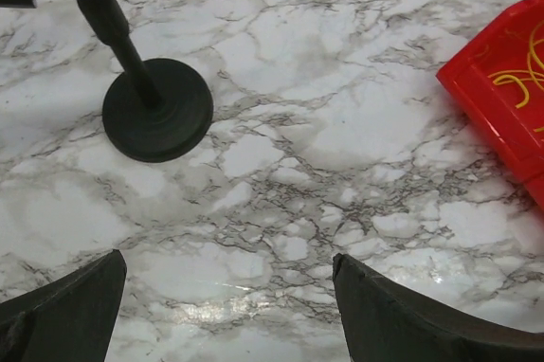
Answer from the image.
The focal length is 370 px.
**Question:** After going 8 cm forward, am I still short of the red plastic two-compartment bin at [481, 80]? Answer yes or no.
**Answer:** Yes.

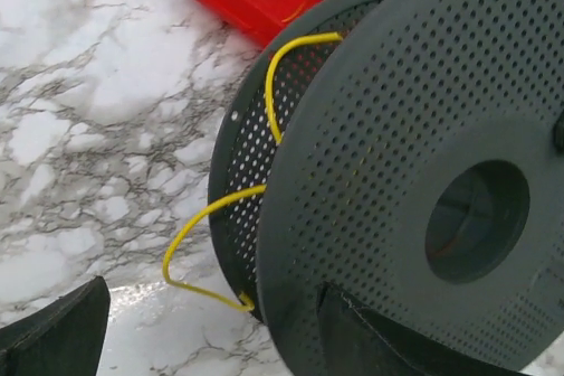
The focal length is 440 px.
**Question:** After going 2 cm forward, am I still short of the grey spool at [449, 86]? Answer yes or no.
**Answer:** Yes.

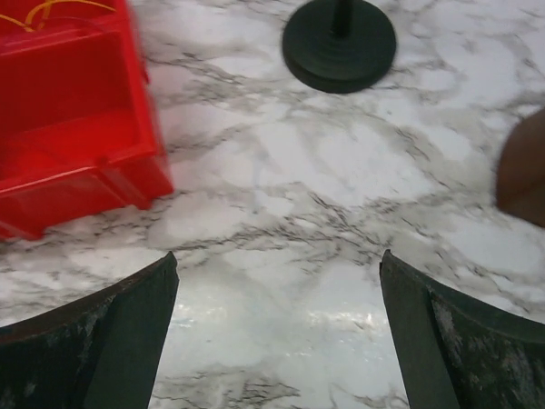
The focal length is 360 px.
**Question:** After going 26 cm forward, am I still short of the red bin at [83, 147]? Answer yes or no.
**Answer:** No.

